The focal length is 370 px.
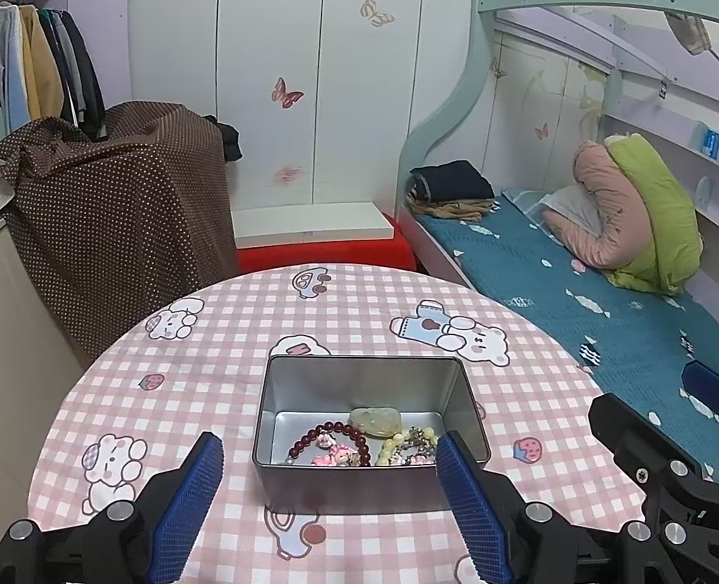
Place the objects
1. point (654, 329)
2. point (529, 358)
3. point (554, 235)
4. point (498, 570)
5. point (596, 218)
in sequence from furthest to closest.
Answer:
point (554, 235) > point (596, 218) > point (654, 329) > point (529, 358) > point (498, 570)

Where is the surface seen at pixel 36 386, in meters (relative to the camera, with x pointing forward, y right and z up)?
(0.683, -0.839, -0.215)

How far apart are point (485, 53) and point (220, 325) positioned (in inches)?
64.19

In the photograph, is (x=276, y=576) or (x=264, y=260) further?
(x=264, y=260)

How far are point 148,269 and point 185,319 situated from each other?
47.0 centimetres

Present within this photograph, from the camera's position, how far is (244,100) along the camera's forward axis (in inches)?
51.99

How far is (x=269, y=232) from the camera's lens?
137.9 cm

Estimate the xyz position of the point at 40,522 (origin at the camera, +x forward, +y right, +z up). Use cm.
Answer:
(17.1, -25.3, -17.3)

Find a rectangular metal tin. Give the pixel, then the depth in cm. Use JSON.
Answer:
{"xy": [307, 391], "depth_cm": 28.4}

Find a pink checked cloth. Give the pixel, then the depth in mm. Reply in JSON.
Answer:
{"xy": [331, 572], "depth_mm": 192}

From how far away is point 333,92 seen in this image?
1.388 metres

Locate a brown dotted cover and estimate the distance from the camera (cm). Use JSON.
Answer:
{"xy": [119, 227], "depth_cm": 72.2}

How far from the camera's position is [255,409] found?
11.96 inches

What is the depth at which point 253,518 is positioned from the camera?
0.219m

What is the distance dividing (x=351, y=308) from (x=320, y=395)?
0.540 feet

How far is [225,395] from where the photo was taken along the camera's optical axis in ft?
1.031

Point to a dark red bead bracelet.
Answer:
[313,436]

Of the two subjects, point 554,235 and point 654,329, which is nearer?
point 654,329

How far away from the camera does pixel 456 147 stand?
160.9 cm

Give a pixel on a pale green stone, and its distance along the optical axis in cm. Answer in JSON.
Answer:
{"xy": [375, 421], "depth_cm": 29.0}

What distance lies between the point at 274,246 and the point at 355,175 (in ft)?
1.689

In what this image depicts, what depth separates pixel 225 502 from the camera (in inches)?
8.94

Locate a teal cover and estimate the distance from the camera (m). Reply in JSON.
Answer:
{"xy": [604, 312], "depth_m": 1.027}
